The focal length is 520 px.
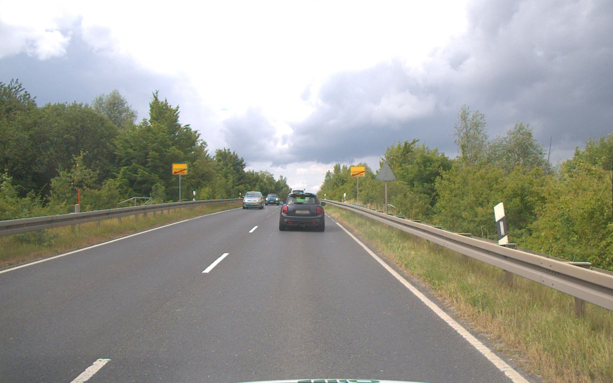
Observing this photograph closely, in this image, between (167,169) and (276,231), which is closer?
(276,231)

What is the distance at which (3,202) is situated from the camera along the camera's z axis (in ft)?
15.0

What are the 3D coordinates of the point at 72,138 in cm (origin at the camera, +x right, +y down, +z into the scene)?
(-1692, -337, 3652)

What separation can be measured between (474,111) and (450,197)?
68.3ft

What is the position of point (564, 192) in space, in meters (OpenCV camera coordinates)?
(5.14, 0.07, 10.46)

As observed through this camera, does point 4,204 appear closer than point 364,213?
Yes

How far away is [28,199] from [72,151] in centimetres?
3578

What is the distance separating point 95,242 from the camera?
46.7 feet

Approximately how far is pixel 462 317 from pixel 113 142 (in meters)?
35.5

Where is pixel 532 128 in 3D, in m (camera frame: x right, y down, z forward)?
(13.56, -3.49, 31.66)

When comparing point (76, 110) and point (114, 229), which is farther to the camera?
point (76, 110)

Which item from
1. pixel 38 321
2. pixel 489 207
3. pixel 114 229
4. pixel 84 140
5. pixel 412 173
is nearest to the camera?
pixel 38 321

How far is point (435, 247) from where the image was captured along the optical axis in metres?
11.7

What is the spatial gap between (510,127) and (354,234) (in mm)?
18626

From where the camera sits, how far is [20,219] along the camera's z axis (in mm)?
4898

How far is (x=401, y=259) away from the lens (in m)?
11.2

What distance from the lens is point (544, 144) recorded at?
3109 centimetres

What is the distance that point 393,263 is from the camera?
1118 centimetres

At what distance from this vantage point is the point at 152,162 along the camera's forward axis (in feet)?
121

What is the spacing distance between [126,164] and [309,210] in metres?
23.9

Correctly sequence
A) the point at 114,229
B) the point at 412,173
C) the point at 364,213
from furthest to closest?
1. the point at 412,173
2. the point at 364,213
3. the point at 114,229

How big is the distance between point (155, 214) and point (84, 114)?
2063 cm

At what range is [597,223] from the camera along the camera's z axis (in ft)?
28.8
